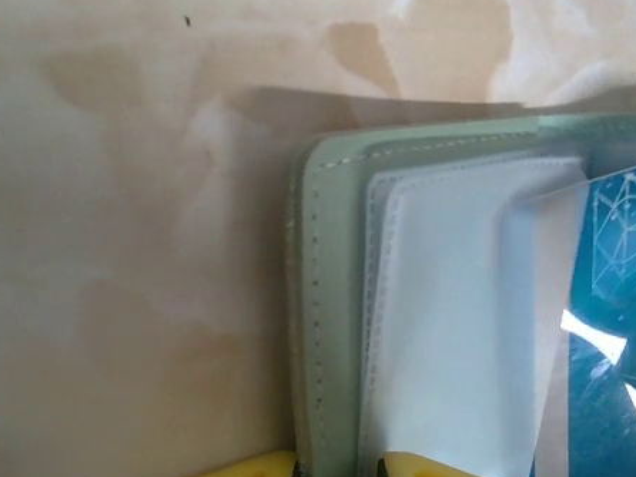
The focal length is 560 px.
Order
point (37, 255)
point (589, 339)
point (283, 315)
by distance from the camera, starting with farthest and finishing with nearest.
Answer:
1. point (589, 339)
2. point (283, 315)
3. point (37, 255)

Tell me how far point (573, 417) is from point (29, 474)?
0.340ft

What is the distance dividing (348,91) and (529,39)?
1.69 inches

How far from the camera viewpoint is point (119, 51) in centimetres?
6.3

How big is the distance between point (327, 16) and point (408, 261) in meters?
0.038

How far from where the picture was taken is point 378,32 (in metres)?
0.083

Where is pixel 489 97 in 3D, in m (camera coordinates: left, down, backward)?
(-0.031, -0.025, -0.100)

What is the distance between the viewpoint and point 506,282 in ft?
0.333

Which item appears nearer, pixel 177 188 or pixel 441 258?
pixel 177 188

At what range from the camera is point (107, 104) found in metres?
0.063

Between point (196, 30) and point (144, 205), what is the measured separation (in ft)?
0.070

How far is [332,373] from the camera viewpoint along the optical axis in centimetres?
8.4

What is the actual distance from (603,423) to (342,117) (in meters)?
0.092

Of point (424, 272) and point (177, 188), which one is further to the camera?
point (424, 272)

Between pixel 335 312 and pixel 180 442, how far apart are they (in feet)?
0.094

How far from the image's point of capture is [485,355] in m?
0.102

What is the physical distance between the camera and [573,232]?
0.105 m

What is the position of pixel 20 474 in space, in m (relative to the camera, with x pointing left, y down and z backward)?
(0.035, 0.028, -0.065)

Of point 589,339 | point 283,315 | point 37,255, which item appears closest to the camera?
point 37,255

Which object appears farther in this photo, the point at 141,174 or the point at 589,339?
the point at 589,339

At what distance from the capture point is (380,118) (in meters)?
0.086

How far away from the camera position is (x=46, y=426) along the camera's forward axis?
0.217ft

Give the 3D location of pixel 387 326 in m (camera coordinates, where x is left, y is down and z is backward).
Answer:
(-0.011, 0.014, -0.089)
